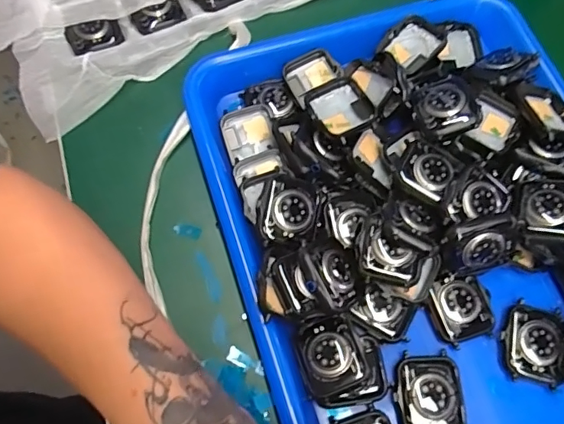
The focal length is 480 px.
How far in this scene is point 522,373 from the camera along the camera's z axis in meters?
0.28

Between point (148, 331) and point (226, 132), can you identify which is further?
point (226, 132)

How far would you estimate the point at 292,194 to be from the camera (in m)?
0.29

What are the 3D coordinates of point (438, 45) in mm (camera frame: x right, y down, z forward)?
(108, -115, 334)

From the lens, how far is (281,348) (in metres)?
0.28

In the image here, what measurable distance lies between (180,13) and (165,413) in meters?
0.29

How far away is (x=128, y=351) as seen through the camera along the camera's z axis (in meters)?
0.22

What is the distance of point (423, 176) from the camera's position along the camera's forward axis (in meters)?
0.29

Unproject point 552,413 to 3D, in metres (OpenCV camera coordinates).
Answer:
(0.157, 0.117, 0.279)

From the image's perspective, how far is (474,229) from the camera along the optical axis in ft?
0.91

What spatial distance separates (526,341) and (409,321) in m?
0.07

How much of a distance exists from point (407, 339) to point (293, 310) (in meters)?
0.08

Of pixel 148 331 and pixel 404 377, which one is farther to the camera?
pixel 404 377

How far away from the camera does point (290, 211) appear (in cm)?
28.9

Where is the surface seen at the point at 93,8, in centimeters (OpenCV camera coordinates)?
(-14.1, -15.1, 36.4)

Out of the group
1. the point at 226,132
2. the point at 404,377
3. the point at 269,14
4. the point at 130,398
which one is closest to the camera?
the point at 130,398

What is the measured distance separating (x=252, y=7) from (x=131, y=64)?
10.2cm

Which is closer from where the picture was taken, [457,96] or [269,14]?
[457,96]

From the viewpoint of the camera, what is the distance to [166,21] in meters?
0.36

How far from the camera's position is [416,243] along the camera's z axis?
0.906 feet

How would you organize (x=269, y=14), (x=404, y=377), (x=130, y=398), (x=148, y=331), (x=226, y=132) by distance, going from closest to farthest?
(x=130, y=398)
(x=148, y=331)
(x=404, y=377)
(x=226, y=132)
(x=269, y=14)

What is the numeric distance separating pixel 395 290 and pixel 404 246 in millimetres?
26

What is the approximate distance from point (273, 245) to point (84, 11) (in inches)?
9.22
